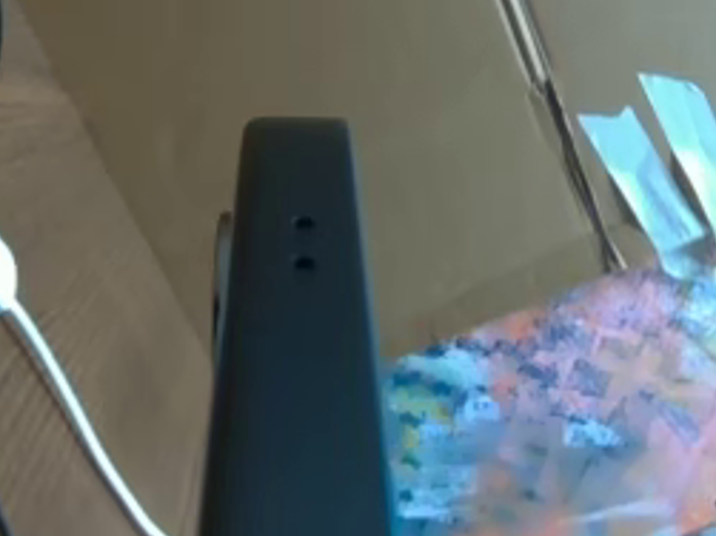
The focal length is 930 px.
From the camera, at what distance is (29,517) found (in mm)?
532

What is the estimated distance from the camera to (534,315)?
40.79 inches

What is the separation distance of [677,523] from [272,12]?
75.6 centimetres

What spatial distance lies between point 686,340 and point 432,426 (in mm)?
297

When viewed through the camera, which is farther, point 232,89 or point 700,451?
point 700,451

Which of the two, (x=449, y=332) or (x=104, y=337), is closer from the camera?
(x=104, y=337)

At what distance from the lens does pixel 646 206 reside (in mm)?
1000

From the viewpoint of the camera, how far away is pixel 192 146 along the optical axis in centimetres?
95.2

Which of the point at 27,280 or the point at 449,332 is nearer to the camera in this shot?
the point at 27,280

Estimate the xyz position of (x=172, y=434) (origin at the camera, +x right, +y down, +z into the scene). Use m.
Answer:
(-0.166, 0.149, 0.812)

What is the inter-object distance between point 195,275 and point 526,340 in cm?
37.3

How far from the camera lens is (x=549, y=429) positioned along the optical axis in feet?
3.542

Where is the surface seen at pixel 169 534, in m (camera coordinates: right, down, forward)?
(-0.149, 0.210, 0.712)

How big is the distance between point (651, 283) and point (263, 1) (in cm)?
50.8

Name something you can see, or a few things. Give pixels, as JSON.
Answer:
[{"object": "phone", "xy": [289, 494]}]

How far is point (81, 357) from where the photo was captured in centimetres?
69.3

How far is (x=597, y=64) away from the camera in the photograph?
3.123ft

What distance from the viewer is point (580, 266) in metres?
1.016
